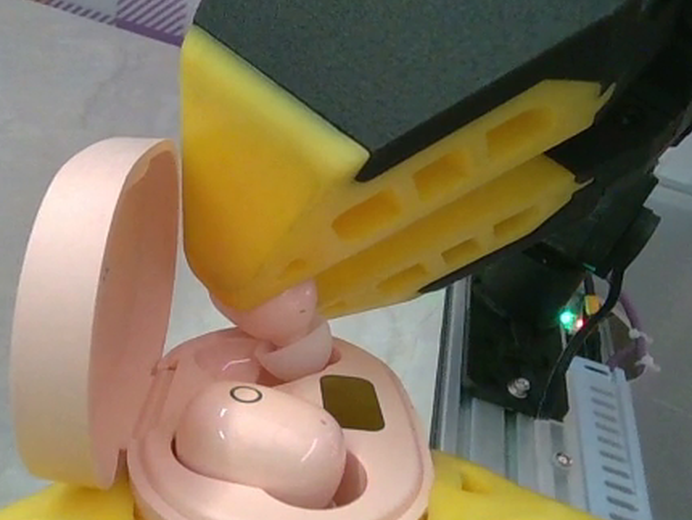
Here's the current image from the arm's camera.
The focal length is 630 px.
The way the seated pink earbud @ (251, 435) must go, vertically in the frame, to land at the lid @ (98, 269) is up.
The seated pink earbud @ (251, 435), as compared with the lid @ (98, 269), is found further to the right in the image.
